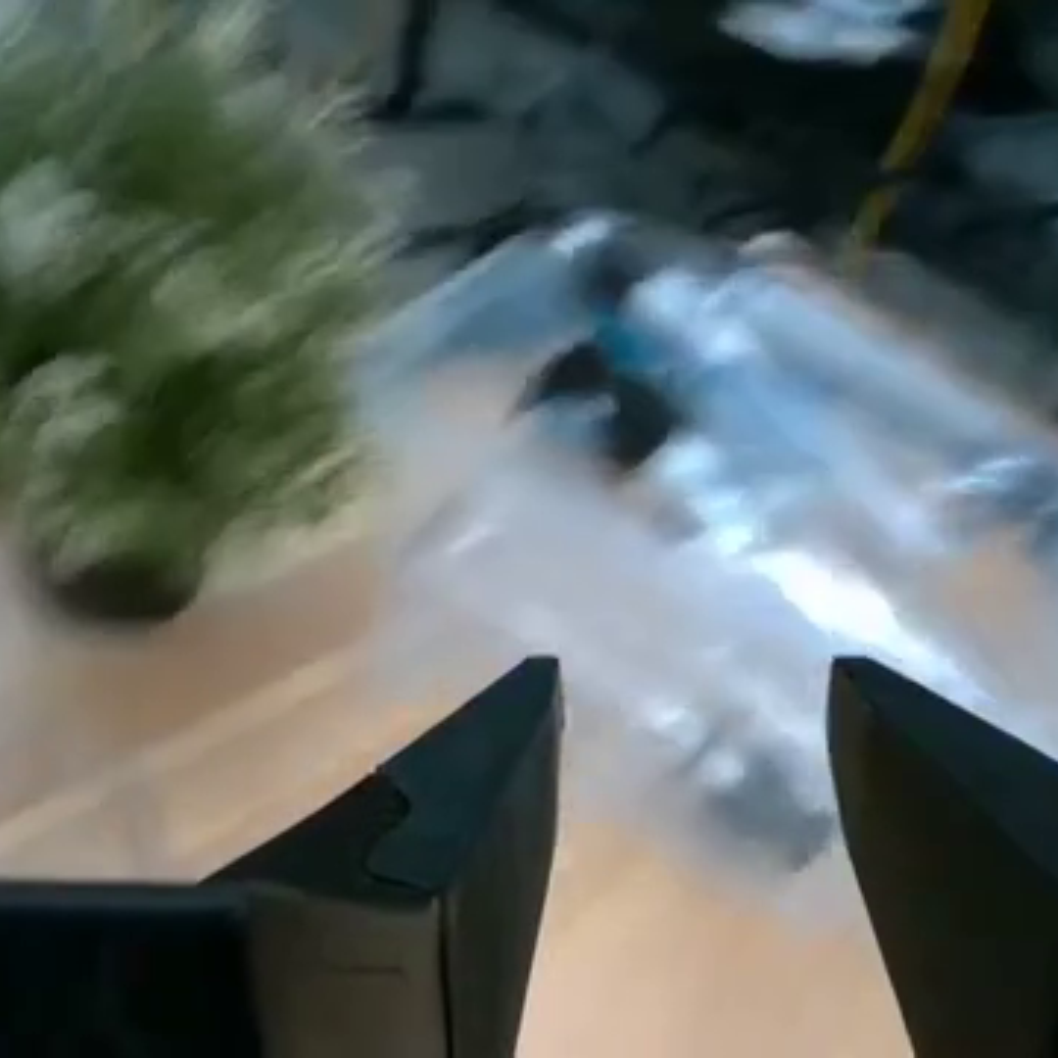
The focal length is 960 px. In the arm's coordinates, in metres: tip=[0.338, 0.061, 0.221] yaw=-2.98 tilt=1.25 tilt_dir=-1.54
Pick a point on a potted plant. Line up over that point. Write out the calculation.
Potted plant: at (74, 324)
Where the gripper would land: below the image
Gap right in the image: about -0.123 m
Gap up in the image: about 0.154 m
Image right, in the arm's axes = (cos(yaw), sin(yaw)) = (cos(-2.98), sin(-2.98)) = (-0.987, -0.161)
Image up, in the arm's axes = (-sin(yaw), cos(yaw)) = (0.161, -0.987)
Move = gap right * image right + gap up * image up = -0.123 * (-0.987, -0.161) + 0.154 * (0.161, -0.987) = (0.146, -0.132) m
Goal = tip + move = (0.338, 0.061) + (0.146, -0.132) = (0.484, -0.071) m
Distance to move = sqrt(0.146^2 + (-0.132)^2) = 0.197 m
Lined up to begin with (within 0.02 m)? 0.197 >= 0.02, so no
